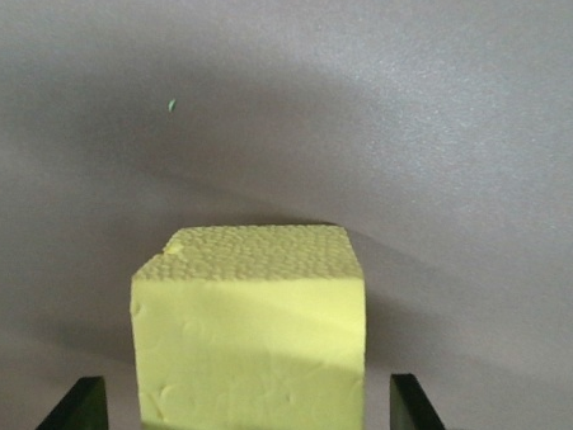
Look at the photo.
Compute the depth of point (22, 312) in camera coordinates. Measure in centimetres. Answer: Approximately 18.3 cm
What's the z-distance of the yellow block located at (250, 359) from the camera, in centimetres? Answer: Approximately 12.2 cm
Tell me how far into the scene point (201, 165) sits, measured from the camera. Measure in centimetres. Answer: Approximately 17.0 cm
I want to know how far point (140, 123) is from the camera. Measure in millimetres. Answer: Approximately 167 mm
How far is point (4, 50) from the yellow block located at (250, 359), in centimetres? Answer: Approximately 13.3 cm
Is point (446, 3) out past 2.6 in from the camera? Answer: Yep
